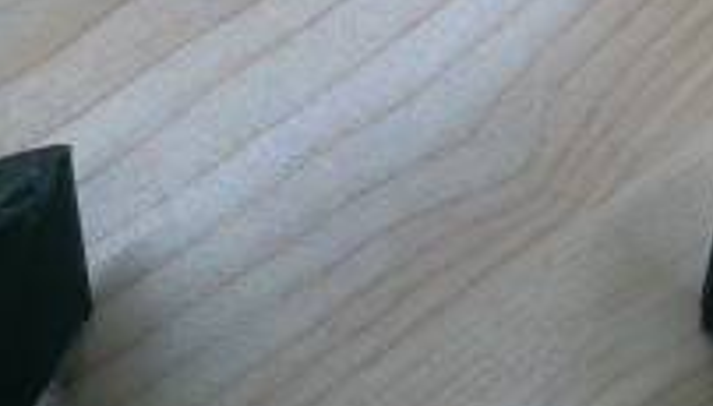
Question: Looking at this photo, what's the depth of the point at [562, 252] in mm? Roughly is fine. Leave out the unit.
Answer: 103

Question: how far away is the point at [273, 330] from the camera in this shot
Use mm. Roughly is fine. Leave out the unit.
Answer: 98

Question: Tell me if the point at [411, 400] is beyond 170 mm from the camera. Return a boolean.
Answer: false

Question: What's the length of the vector from the point at [414, 393] to the point at [411, 400] in mm? Roughly is fine. Leave out the unit.
Answer: 1

